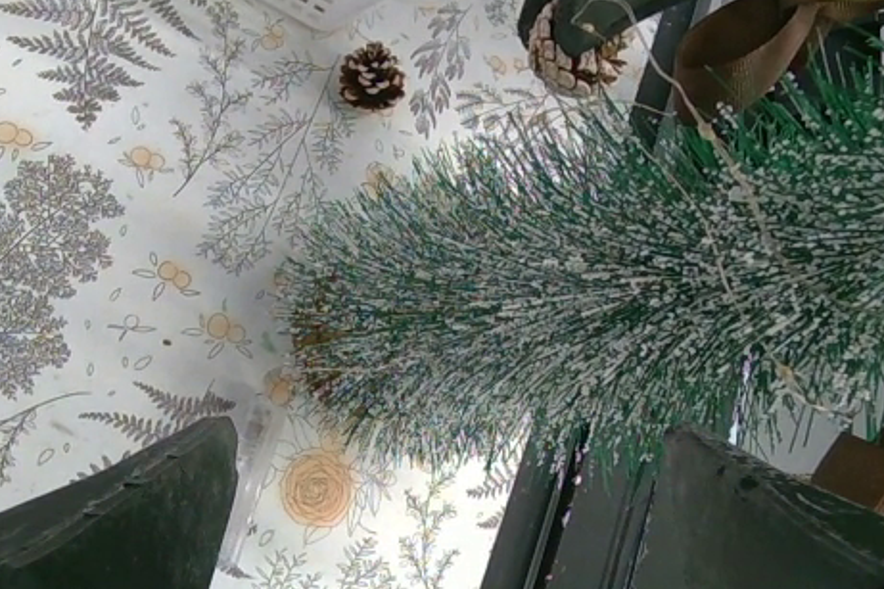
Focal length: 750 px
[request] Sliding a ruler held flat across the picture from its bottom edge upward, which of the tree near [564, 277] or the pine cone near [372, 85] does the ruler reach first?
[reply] The tree
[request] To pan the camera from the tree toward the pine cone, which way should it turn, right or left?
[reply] Left
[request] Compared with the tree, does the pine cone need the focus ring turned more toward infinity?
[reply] Yes
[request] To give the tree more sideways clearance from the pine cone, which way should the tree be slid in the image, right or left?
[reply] Right
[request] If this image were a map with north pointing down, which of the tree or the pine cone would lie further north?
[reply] The tree
